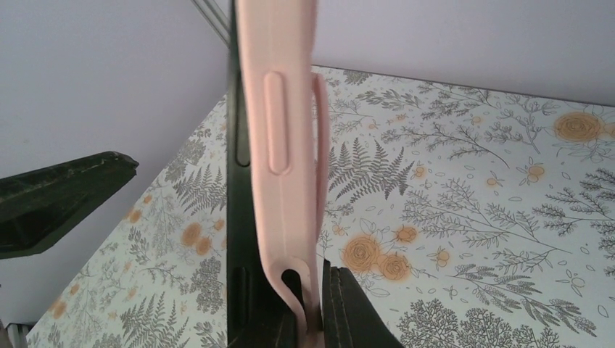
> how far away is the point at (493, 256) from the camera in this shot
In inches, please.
Roughly 11.8 inches.
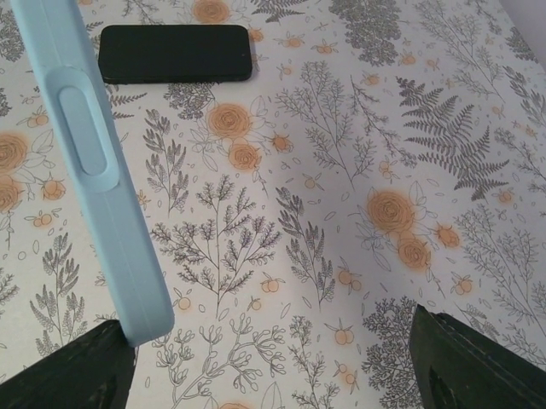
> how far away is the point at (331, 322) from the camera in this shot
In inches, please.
Roughly 11.3 inches.
